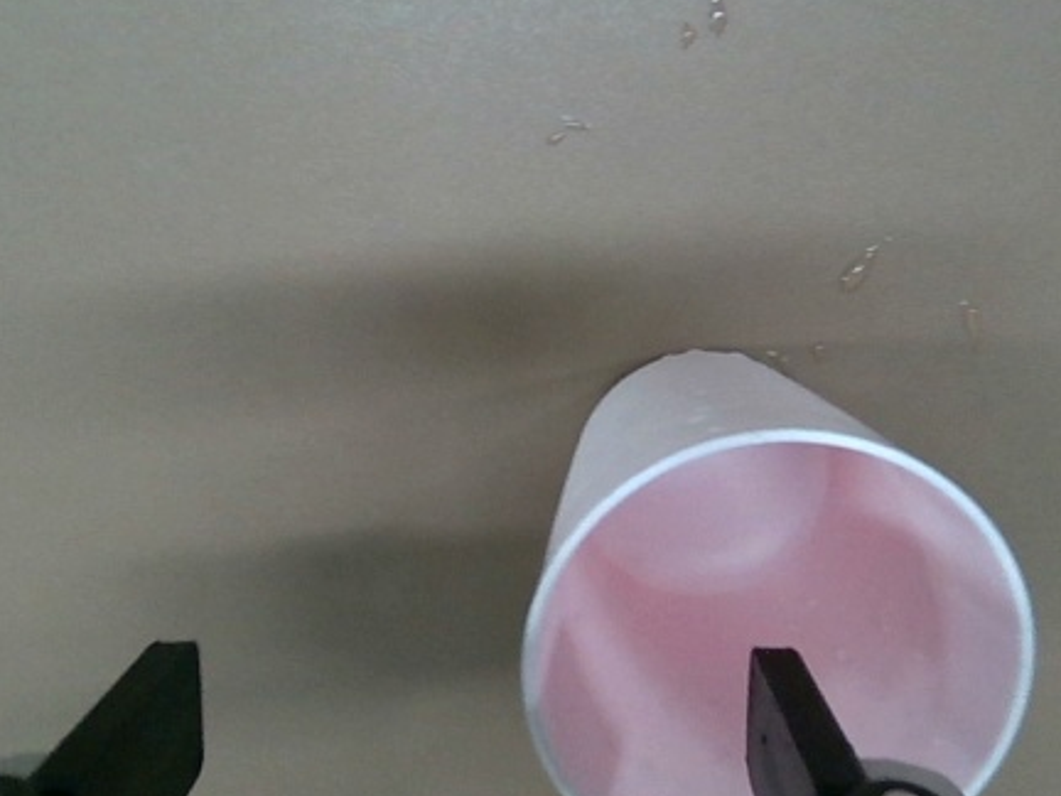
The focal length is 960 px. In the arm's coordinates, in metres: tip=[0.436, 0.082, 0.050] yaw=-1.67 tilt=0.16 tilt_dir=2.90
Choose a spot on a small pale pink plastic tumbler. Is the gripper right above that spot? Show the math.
Small pale pink plastic tumbler: pixel (735, 519)
Going straight down, the gripper lands at: (498, 518)
Gap right in the image: about 0.054 m
Gap up in the image: about 0.000 m
Image right, in the arm's axes = (cos(yaw), sin(yaw)) = (cos(-1.67), sin(-1.67)) = (-0.099, -0.995)
Image up, in the arm's axes = (-sin(yaw), cos(yaw)) = (0.995, -0.099)
Move = gap right * image right + gap up * image up = 0.054 * (-0.099, -0.995) + 0.000 * (0.995, -0.099) = (-0.005, -0.054) m
Target = tip + move = (0.436, 0.082) + (-0.005, -0.054) = (0.431, 0.028) m
Distance to move = sqrt((-0.005)^2 + (-0.054)^2) = 0.054 m
Lined up (within 0.02 m)? 0.054 >= 0.02, so no
